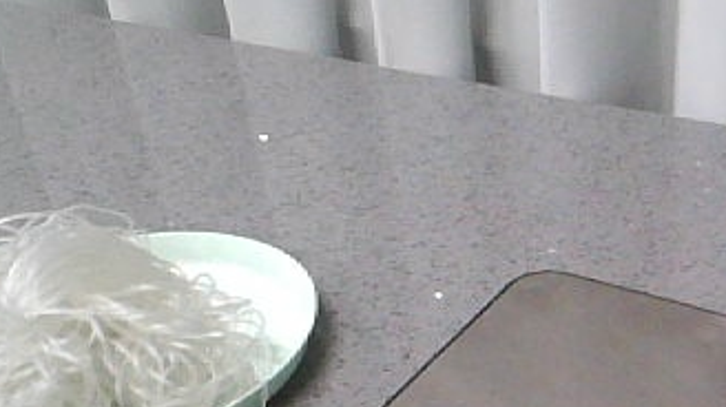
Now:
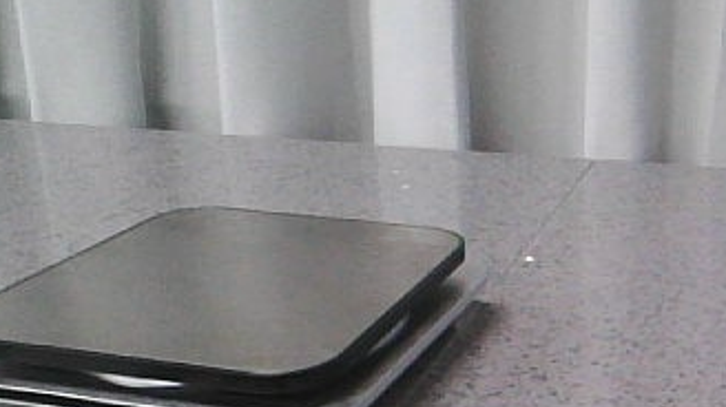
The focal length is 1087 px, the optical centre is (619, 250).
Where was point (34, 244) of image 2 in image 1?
[404, 255]
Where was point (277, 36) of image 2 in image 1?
[594, 7]
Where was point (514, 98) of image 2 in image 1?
out of view
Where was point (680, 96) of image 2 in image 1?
out of view
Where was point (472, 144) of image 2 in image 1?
out of view
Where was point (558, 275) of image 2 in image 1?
out of view
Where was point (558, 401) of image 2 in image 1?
out of view
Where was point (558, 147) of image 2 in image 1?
out of view
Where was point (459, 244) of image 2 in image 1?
out of view
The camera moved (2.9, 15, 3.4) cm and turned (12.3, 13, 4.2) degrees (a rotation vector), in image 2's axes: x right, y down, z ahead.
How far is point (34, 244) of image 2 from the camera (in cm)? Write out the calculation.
In image 1: (404, 255)
Lens distortion: small
Without the rotation = (404, 255) rotated by (-12.3, -13, -4.2) degrees = (130, 530)
Shift in y = 530 - 244 = 286 px
Pixels from centre = 530 - 250 = 280 px
Depth = (focal length * move down - pixels from centre * move ahead) / shift = (1087 * 15 - 280 * 3.4) / 286 = (16305 - 952) / 286 = 15353 / 286 = 53.7 cm
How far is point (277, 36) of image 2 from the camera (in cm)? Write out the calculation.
In image 1: (594, 7)
Lens distortion: small
Without the rotation = (594, 7) rotated by (-12.3, -13, -4.2) degrees = (335, 253)
Shift in y = 253 - 36 = 217 px
Pixels from centre = 253 - 250 = 3 px
Depth = (focal length * move down - pixels from centre * move ahead) / shift = (1087 * 15 - 3 * 3.4) / 217 = (16305 - 10.2) / 217 = 16294.8 / 217 = 75.1 cm
